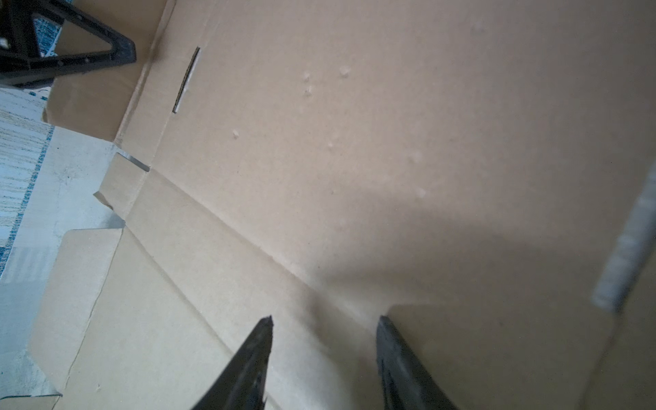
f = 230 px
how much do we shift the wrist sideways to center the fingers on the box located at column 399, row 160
1.4 in right
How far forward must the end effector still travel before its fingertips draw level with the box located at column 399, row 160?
1.4 in
